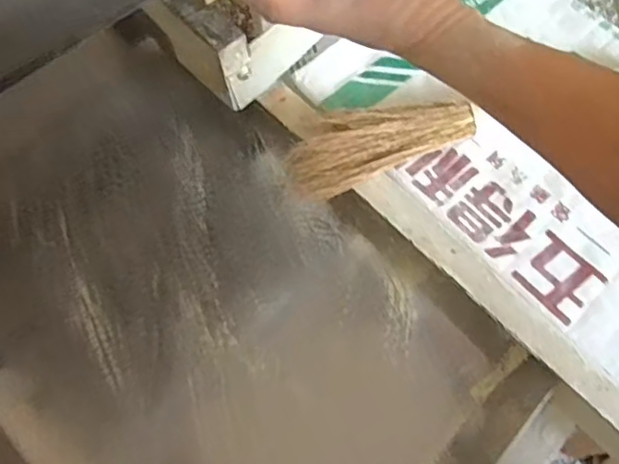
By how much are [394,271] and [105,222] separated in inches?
11.95

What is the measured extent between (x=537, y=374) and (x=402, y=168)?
0.764ft

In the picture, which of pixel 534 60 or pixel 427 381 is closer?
pixel 534 60

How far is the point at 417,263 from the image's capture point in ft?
2.107

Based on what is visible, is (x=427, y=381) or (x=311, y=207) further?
(x=311, y=207)

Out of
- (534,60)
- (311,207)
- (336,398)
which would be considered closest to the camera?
(534,60)

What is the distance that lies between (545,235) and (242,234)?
0.308 m

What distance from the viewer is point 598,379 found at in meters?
0.538

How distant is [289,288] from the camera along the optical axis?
2.103 ft

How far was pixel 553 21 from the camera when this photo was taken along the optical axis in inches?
26.84

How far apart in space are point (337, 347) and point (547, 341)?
193 mm

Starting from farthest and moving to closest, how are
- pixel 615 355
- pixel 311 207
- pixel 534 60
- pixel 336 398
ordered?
pixel 311 207, pixel 336 398, pixel 615 355, pixel 534 60

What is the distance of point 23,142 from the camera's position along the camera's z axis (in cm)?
73.2

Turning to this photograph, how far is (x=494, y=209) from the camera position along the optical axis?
621mm

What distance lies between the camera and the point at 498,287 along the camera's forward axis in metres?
0.571

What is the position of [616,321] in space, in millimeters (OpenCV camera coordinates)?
(282, 82, 565)

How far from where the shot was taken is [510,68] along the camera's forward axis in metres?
0.312

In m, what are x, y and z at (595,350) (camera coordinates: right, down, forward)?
(0.255, 0.104, 0.553)

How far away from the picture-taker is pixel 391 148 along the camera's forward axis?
1.975 ft

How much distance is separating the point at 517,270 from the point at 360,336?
0.533 feet

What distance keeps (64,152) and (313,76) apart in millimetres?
289

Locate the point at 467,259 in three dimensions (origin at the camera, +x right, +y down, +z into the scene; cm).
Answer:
(14.8, 2.5, 57.9)
